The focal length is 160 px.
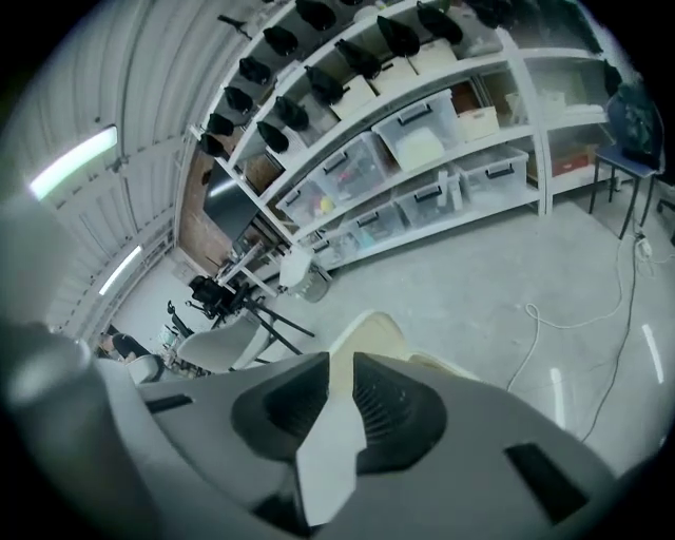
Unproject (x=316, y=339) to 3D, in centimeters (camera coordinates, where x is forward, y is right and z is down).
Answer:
(122.4, -18.1, 52.6)

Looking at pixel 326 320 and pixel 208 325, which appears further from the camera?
pixel 208 325

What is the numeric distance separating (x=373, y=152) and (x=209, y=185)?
73.59 inches

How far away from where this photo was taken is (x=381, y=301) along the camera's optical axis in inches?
43.00

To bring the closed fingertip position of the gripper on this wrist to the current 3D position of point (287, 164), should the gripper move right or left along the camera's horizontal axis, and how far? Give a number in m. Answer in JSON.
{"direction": "left", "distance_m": 0.352}

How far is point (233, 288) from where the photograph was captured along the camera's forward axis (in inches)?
111.86

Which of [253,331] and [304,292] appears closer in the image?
[253,331]

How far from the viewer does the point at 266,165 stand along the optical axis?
1.538 meters

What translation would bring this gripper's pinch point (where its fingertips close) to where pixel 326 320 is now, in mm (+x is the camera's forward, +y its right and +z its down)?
(1208, -102, 338)

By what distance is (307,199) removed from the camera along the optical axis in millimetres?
1096

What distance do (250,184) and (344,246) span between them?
1.021 metres

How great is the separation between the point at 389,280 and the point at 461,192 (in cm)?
79.2

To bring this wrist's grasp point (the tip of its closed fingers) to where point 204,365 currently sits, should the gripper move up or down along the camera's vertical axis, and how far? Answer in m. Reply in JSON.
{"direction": "down", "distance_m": 0.422}

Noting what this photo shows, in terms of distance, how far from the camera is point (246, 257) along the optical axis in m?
2.135

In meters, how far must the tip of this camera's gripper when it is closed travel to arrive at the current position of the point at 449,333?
0.827

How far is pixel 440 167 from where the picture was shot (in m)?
0.803

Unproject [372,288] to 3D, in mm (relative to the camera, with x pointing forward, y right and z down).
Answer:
(1230, 263, 114)

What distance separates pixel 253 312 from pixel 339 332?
0.619 m

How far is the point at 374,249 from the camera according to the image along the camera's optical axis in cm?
127.0

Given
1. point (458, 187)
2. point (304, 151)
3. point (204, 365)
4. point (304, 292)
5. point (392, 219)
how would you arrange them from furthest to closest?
point (304, 292) > point (392, 219) > point (304, 151) > point (458, 187) > point (204, 365)

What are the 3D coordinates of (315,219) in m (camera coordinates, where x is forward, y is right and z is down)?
(1.219, -0.186, -0.430)

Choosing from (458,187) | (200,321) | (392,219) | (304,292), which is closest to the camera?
(458,187)

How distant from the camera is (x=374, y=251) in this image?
1.284 metres

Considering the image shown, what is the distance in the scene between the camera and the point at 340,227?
1.202 meters

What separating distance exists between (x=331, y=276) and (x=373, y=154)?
4.086ft

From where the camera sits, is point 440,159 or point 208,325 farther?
point 208,325

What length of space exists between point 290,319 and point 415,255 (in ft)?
4.589
